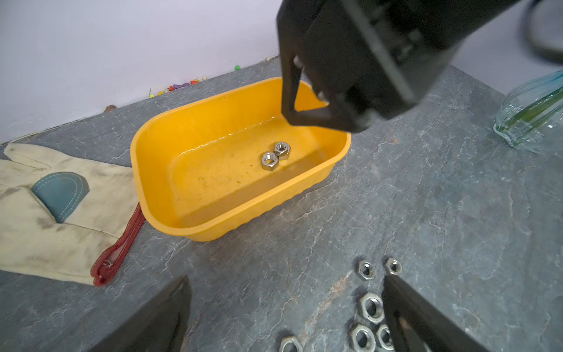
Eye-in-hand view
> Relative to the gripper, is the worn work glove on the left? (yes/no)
yes
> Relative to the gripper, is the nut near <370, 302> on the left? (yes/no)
no
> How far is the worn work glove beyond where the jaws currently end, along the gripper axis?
142 mm or so.
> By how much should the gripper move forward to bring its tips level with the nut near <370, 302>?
That'd be 68 mm.
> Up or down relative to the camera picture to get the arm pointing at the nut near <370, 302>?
In the picture, down.
